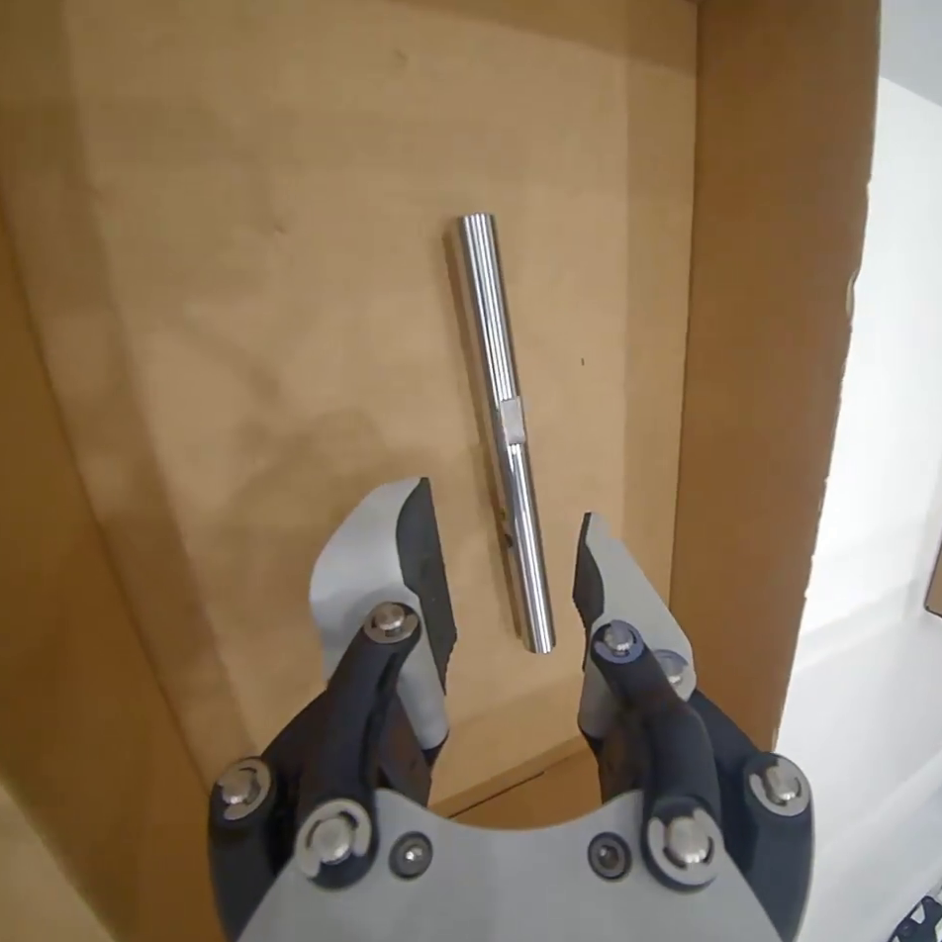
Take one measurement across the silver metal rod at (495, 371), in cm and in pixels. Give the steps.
Real size ≈ 15.5 cm
Opposite edges: (472, 214), (538, 652)
Apparent size = √((538 - 472)² + (652 - 214)²) = 443 px
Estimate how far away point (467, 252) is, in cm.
13.6
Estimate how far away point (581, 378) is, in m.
0.174
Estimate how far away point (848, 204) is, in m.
0.130
